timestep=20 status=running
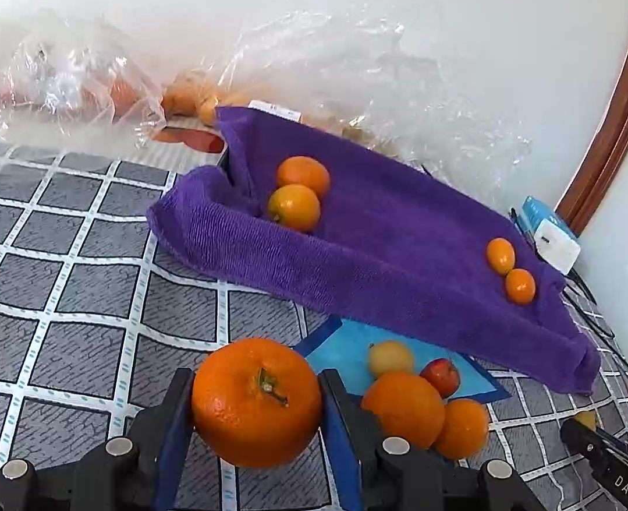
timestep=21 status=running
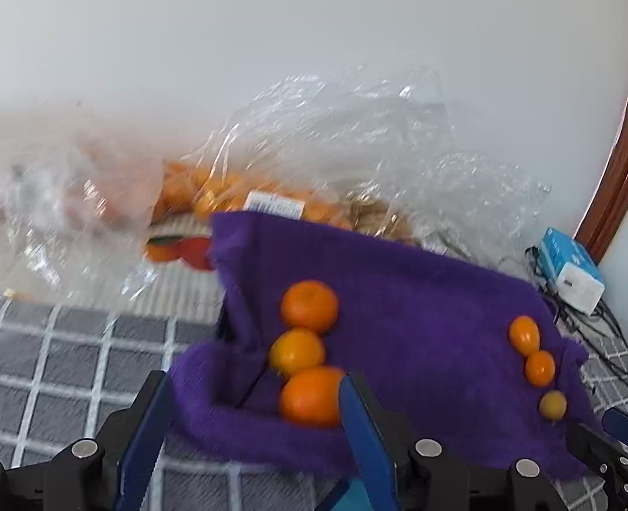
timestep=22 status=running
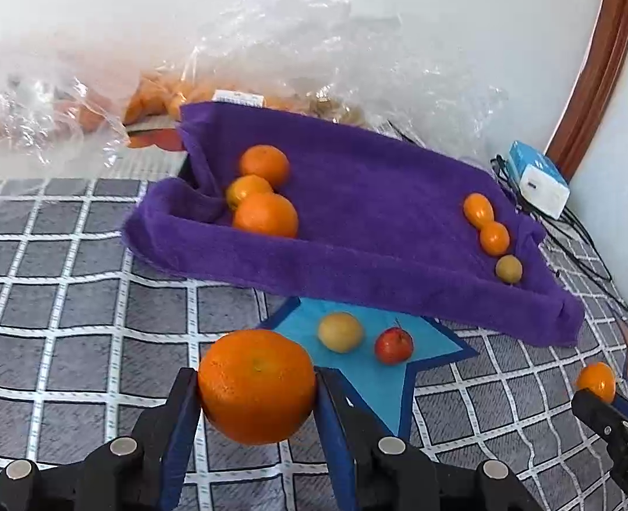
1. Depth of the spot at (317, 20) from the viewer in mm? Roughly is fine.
~374 millimeters.
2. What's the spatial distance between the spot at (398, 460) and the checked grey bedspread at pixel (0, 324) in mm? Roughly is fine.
~215 millimeters.
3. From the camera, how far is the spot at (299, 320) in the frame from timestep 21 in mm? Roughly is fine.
~243 millimeters.
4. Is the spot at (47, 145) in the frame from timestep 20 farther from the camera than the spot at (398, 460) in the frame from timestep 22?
Yes.
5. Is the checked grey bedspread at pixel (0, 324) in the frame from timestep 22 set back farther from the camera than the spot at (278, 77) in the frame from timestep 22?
No.
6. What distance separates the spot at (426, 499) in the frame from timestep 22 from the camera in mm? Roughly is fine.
~57 millimeters.
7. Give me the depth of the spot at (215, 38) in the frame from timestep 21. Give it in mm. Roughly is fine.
~333 millimeters.
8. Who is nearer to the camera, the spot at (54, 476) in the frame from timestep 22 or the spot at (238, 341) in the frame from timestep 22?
The spot at (54, 476) in the frame from timestep 22.
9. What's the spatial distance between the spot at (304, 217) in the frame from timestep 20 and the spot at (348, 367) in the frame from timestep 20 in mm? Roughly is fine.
~99 millimeters.
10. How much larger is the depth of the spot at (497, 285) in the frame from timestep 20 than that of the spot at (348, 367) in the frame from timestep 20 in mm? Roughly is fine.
~136 millimeters.
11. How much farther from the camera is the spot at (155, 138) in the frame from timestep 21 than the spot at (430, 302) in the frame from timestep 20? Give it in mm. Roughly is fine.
181 millimeters.
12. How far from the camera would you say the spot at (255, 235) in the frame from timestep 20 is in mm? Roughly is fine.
~175 millimeters.
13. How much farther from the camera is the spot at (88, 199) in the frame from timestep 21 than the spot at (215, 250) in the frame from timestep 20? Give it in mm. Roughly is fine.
67 millimeters.
